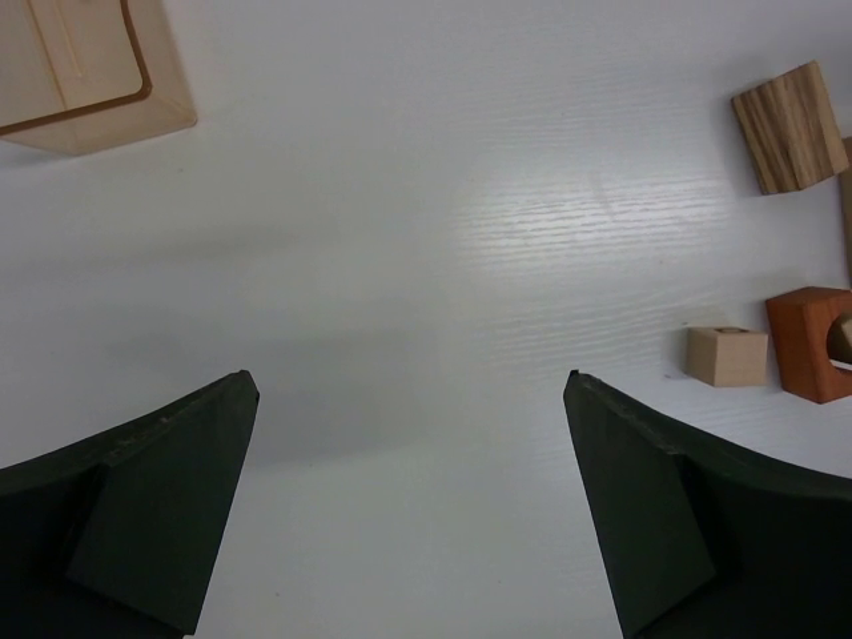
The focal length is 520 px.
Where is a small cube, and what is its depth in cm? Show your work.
Pixel: (727, 356)
Edge pixels: (726, 328), (726, 386)
Size in pixels = 386 − 328 = 58 px
Actual size ≈ 3.2 cm
Depth = focal length × actual size ÷ size in pixels = 520 × 3.2 ÷ 58 = 28.7 cm
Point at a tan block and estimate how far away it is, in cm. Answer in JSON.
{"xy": [790, 127], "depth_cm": 26.8}
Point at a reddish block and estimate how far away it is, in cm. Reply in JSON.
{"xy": [812, 344], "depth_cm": 28.6}
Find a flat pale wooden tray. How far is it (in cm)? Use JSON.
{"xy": [80, 67], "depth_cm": 27.0}
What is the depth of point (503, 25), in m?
0.280
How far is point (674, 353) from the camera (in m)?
0.311
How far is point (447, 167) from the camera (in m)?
0.289
